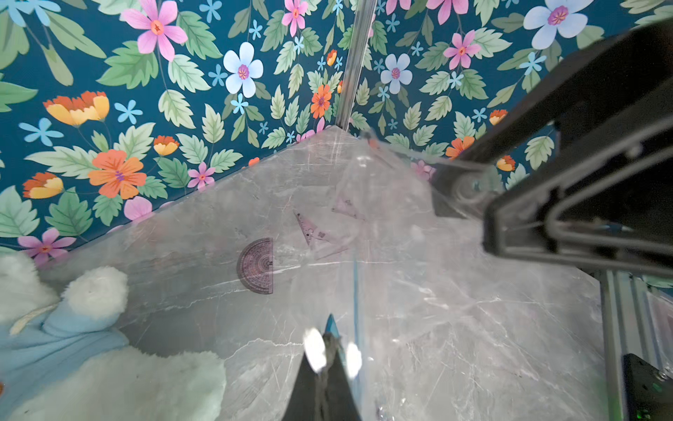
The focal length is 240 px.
Query: In this image, which is closer: the point at (x=100, y=91) or the point at (x=92, y=395)?
Result: the point at (x=92, y=395)
Query: In this image, which is closer: the point at (x=109, y=319) or the point at (x=458, y=393)?
Result: the point at (x=109, y=319)
Query: In this image, which is closer: the point at (x=300, y=82) or the point at (x=292, y=340)?
Result: the point at (x=292, y=340)
Query: What's the depth to the point at (x=399, y=271)?
Result: roughly 43 cm
Query: What distance separates the point at (x=300, y=82) from the point at (x=109, y=319)?
Result: roughly 54 cm
